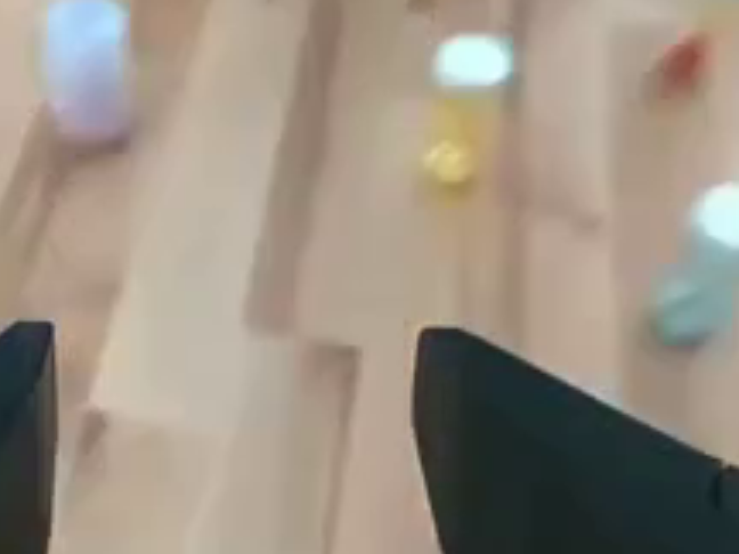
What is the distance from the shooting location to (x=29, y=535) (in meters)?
0.090

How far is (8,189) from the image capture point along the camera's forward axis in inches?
16.41

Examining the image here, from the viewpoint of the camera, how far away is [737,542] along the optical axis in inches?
2.81

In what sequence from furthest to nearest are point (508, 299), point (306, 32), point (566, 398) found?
point (306, 32), point (508, 299), point (566, 398)

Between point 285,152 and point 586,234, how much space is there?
0.118 metres

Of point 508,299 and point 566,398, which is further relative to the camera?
point 508,299

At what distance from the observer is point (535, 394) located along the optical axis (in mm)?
94

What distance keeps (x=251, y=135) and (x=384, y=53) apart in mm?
77

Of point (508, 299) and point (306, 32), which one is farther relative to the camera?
point (306, 32)

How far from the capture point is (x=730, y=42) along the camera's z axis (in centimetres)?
51.6

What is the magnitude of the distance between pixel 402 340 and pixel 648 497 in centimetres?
32.8

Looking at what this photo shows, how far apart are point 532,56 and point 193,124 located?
15.2 centimetres

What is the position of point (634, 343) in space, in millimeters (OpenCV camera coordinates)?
(89, 22, 417)

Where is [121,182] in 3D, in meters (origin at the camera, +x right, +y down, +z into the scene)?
(-0.098, -0.037, 0.427)

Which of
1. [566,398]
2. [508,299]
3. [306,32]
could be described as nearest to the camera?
[566,398]

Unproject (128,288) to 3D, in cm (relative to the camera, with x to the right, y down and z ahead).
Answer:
(-8.9, 0.5, 40.0)

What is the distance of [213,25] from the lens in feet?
1.589

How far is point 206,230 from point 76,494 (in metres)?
0.115

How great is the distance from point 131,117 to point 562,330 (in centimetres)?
18.2

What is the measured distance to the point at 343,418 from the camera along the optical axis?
38.3cm

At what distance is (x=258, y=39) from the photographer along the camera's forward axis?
482 millimetres

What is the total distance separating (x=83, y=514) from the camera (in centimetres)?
34.9
